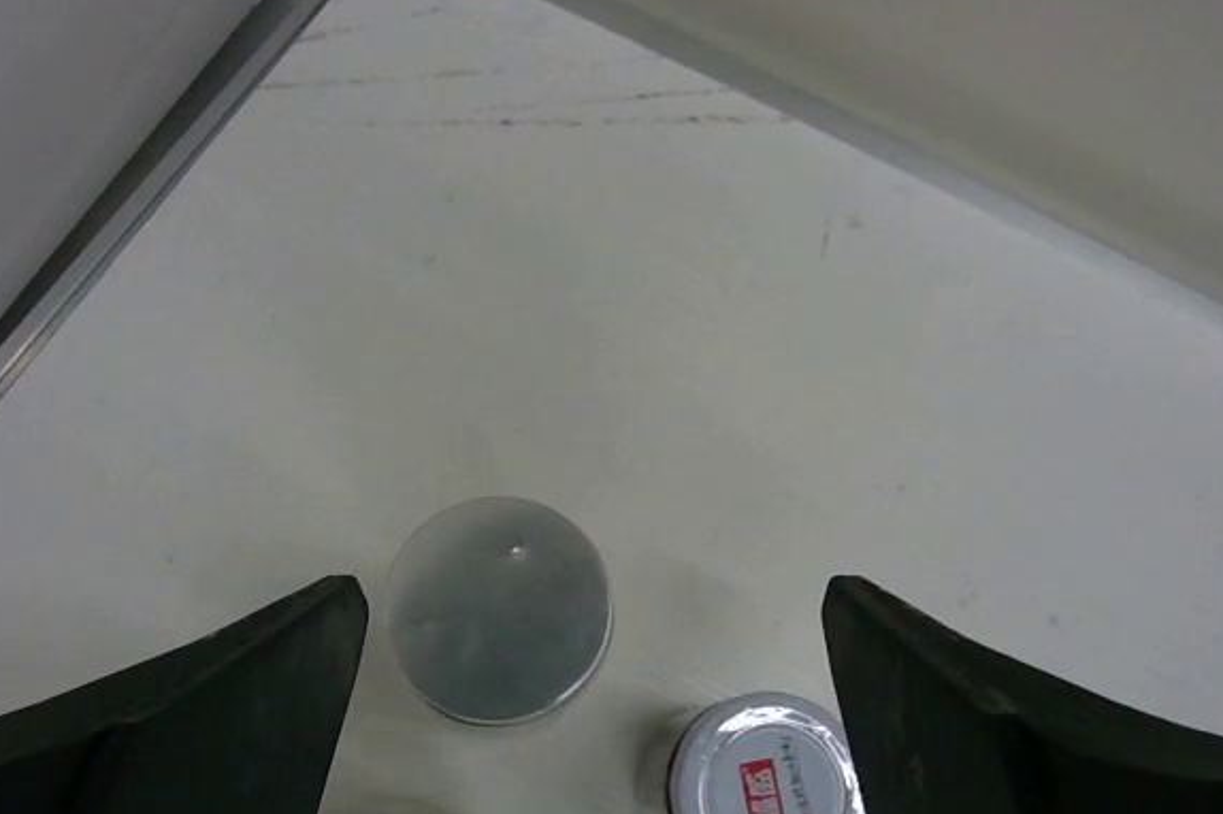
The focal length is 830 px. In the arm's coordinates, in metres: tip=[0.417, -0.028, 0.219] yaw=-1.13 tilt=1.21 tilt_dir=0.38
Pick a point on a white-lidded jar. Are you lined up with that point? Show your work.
White-lidded jar: pixel (753, 785)
Where the gripper would land if lowered vertically: (562, 647)
Gap right in the picture ≈ 0.063 m
Gap up in the picture ≈ -0.033 m
Picture right, in the arm's axes = (cos(yaw), sin(yaw)) = (cos(-1.13), sin(-1.13)) = (0.427, -0.904)
Picture up, in the arm's axes = (-sin(yaw), cos(yaw)) = (0.904, 0.427)
Move = gap right · picture right + gap up · picture up = 0.063 · (0.427, -0.904) + (-0.033) · (0.904, 0.427) = (-0.003, -0.071) m
New position = tip + move = (0.417, -0.028) + (-0.003, -0.071) = (0.414, -0.099) m
Distance to move = √((-0.003)² + (-0.071)²) = 0.071 m
Lined up (within 0.02 m)? 0.071 ≥ 0.02, so no
